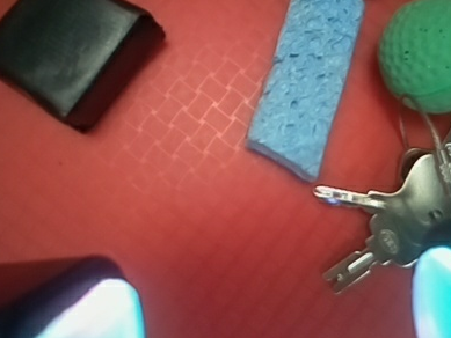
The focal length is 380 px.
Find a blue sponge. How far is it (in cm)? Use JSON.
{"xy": [293, 116], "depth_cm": 12.6}
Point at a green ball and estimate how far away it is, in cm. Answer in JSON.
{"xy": [441, 45], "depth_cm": 11.5}
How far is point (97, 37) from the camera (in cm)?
12.2
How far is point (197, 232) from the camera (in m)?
0.141
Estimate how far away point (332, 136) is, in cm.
14.7
